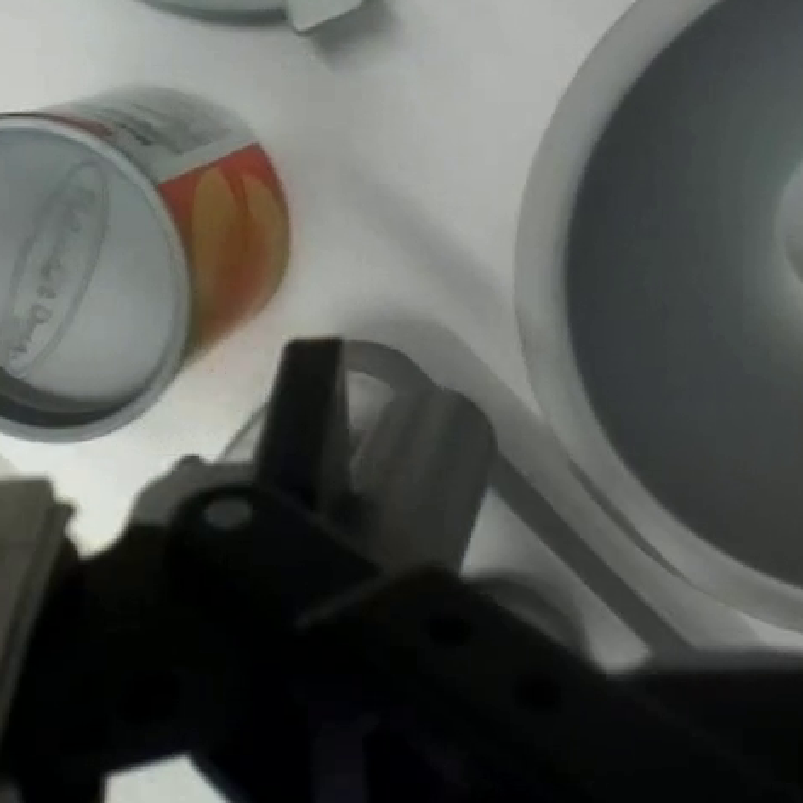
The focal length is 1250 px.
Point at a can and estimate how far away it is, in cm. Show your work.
Pixel: (82, 223)
Endpoints: (51, 110), (130, 420)
Apparent size = sqrt((130 - 51)^2 + (420 - 110)^2) = 320 px
Physical size: about 6.3 cm
Depth = focal length * physical size / apparent size = 1250 * 6.3 / 320 = 24.6 cm
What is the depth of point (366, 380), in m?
0.29
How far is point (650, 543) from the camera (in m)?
0.28
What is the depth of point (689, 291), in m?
0.29
